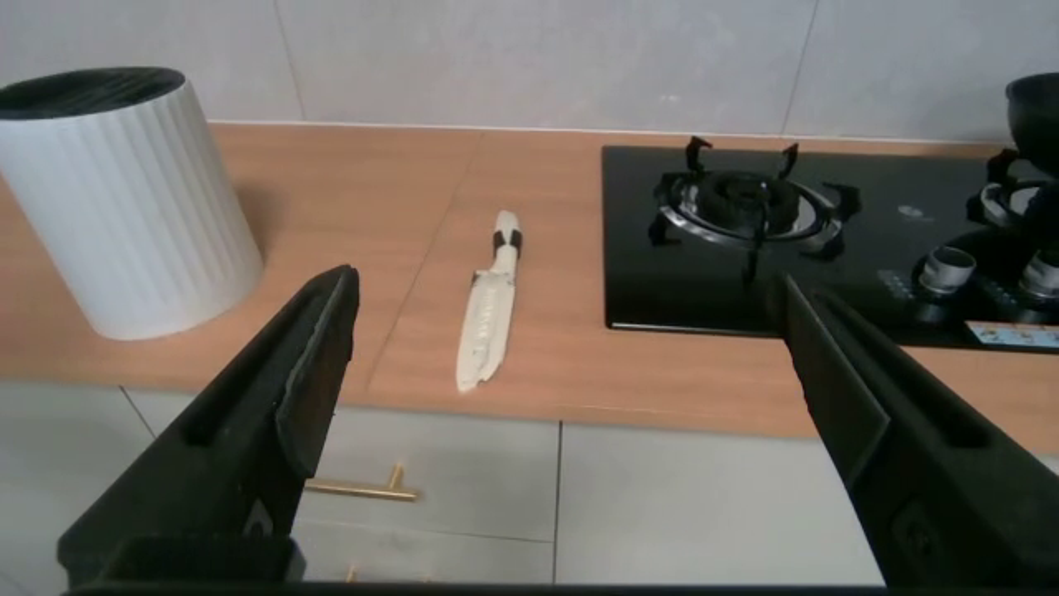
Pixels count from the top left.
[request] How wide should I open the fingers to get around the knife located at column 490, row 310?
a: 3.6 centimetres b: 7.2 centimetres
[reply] a
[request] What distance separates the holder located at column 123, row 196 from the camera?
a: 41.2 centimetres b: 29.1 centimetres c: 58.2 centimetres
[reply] a
